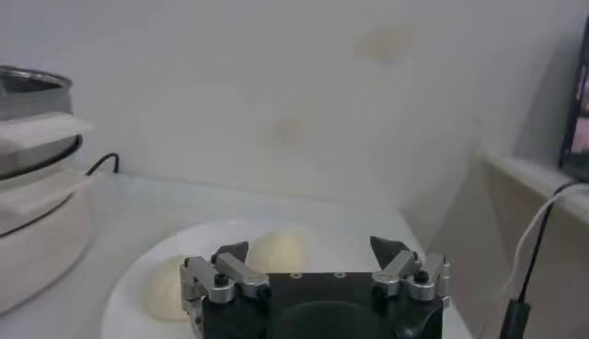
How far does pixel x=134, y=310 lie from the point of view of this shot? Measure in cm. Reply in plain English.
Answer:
Pixel x=134, y=310 is at a depth of 33.7 cm.
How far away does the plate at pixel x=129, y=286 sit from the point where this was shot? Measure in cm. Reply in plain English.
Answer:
From the viewpoint of this photo, the plate at pixel x=129, y=286 is 36.2 cm away.
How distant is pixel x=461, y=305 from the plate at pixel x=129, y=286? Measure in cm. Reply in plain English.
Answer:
Between the plate at pixel x=129, y=286 and pixel x=461, y=305, the distance is 69.9 cm.
